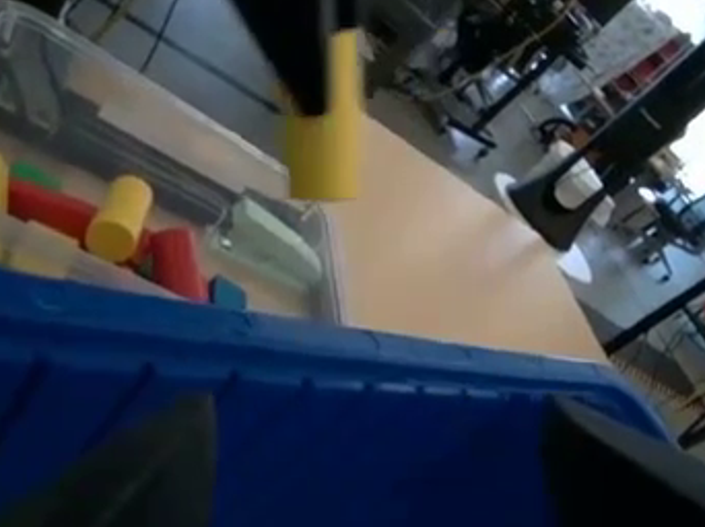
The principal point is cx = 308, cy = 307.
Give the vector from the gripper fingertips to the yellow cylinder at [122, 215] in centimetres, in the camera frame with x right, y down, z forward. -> (-12.7, -7.5, 30.0)
